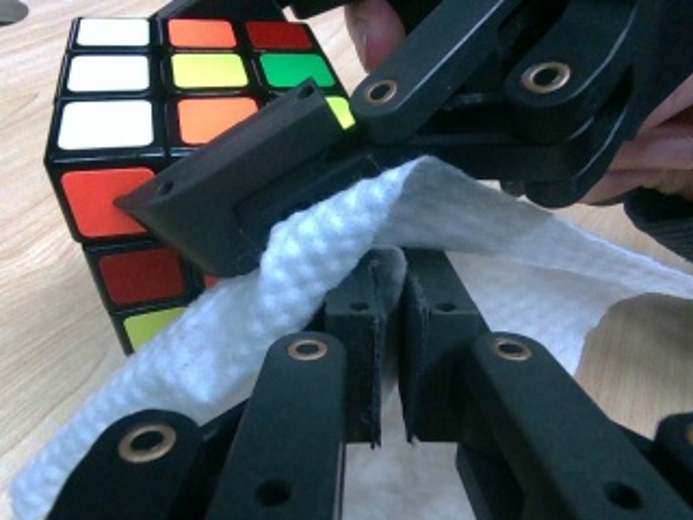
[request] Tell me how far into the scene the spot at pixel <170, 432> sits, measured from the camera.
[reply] 67 mm
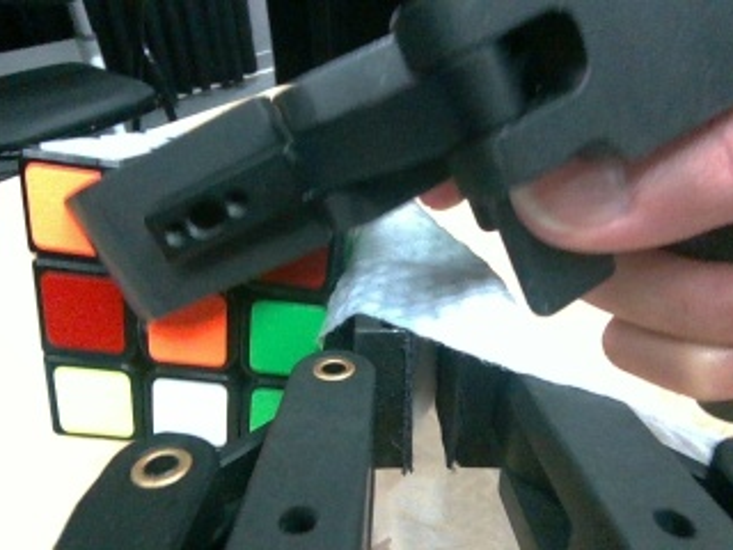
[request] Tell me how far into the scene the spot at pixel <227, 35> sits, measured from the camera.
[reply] 1895 mm
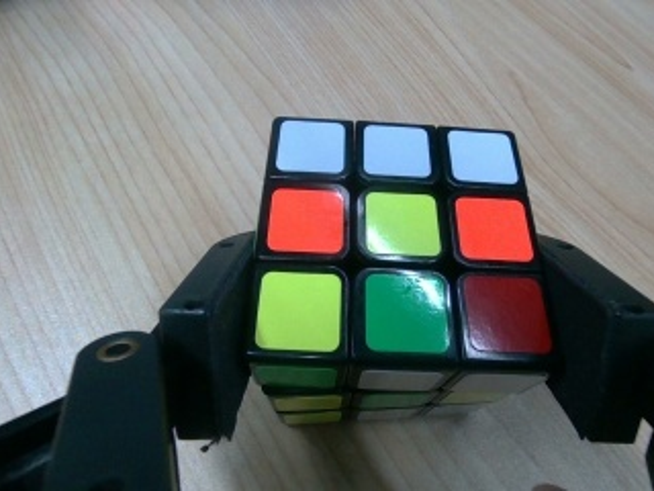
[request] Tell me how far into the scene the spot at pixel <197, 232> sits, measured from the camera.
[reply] 148 mm
